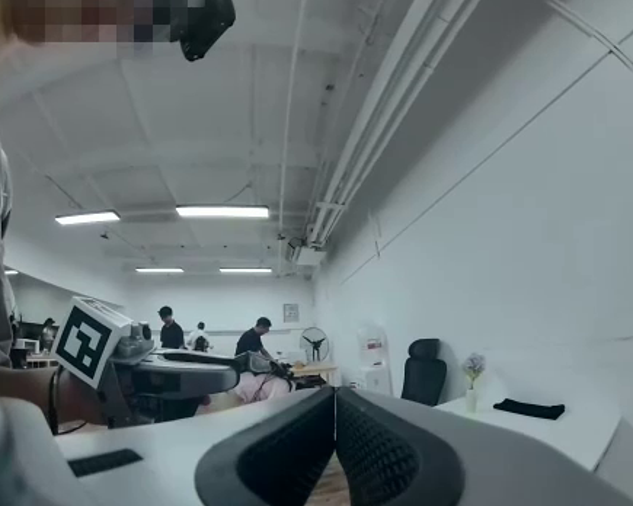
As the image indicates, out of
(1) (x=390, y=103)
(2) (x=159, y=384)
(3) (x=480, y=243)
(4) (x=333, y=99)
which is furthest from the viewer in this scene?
(4) (x=333, y=99)

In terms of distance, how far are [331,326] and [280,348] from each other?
1928 mm

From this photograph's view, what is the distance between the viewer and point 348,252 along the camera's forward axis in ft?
11.867

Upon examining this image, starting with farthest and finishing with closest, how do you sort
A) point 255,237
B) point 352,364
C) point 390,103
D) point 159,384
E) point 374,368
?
point 255,237 > point 352,364 > point 374,368 > point 390,103 > point 159,384

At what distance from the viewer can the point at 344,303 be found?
3.713 meters

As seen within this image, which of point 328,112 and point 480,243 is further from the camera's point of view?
point 328,112

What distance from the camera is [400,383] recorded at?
6.014 feet

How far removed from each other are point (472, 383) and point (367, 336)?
1440mm

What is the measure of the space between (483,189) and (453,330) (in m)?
0.955

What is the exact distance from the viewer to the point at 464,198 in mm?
1276

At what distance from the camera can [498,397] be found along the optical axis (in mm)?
824

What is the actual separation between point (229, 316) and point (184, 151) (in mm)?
4200

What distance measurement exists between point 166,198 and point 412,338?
14.427 feet

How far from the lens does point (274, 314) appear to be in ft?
18.925

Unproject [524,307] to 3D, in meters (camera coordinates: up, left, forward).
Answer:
(-0.243, -1.035, 0.801)

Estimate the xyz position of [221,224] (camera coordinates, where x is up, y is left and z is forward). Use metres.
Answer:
(0.604, 1.935, 4.414)

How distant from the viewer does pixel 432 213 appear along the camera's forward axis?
1.616m

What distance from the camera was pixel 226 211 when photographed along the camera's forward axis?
2.800m

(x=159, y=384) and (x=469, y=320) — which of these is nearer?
(x=159, y=384)

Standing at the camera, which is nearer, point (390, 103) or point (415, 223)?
point (390, 103)

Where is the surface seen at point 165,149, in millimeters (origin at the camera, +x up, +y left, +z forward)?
(1502, 2129, 2727)

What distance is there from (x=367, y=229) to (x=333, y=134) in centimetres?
125.4

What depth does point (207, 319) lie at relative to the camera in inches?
217.58
